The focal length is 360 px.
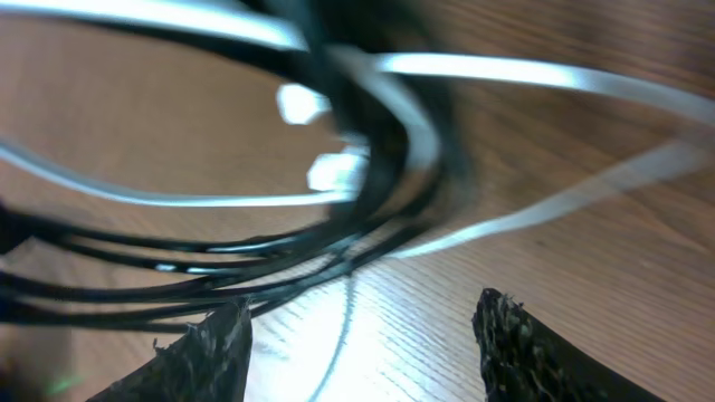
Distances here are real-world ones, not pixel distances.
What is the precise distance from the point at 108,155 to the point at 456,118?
313mm

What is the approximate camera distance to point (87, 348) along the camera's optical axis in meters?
0.327

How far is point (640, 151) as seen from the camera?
0.204m

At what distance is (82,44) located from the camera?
0.360 metres

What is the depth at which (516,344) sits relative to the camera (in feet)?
0.243

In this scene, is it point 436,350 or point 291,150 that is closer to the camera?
point 436,350

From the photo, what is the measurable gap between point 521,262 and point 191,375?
202 mm

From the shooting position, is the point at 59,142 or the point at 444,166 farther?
the point at 59,142

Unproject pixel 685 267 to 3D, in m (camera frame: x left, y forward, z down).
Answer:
(-0.178, 0.193, 0.037)

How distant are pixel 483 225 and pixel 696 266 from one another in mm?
110

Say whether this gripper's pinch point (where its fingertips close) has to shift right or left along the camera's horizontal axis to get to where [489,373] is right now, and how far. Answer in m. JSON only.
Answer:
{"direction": "right", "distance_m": 0.034}

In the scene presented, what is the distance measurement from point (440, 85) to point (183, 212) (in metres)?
0.227

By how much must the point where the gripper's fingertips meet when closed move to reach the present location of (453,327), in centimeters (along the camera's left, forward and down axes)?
(-6.3, 13.4, 4.6)

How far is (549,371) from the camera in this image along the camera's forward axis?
0.063 metres

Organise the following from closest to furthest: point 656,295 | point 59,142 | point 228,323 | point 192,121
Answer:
1. point 228,323
2. point 656,295
3. point 192,121
4. point 59,142

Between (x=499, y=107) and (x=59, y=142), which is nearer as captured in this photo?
(x=499, y=107)

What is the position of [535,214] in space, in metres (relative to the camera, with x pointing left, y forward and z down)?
(-0.110, 0.219, 0.009)

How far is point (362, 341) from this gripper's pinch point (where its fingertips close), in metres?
0.164

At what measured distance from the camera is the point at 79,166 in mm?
348

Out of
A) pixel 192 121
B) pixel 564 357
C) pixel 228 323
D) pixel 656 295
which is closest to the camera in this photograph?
pixel 564 357

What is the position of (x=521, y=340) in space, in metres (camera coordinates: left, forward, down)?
(-0.034, 0.072, 0.028)

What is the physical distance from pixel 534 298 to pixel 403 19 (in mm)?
204

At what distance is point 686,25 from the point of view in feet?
0.661

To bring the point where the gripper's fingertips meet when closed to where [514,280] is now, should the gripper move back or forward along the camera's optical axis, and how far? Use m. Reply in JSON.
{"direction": "forward", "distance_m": 0.125}

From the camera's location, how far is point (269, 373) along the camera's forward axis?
267 millimetres

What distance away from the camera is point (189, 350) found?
0.218ft

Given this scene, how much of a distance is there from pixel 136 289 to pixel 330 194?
19.7 cm
